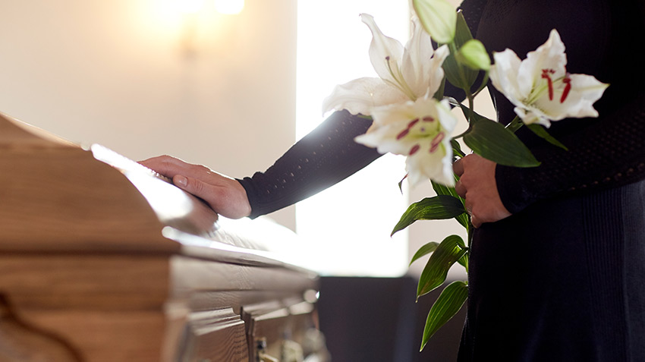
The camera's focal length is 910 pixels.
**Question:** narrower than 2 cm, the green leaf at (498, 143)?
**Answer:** No.

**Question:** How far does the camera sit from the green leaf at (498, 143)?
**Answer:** About 104.0 cm.

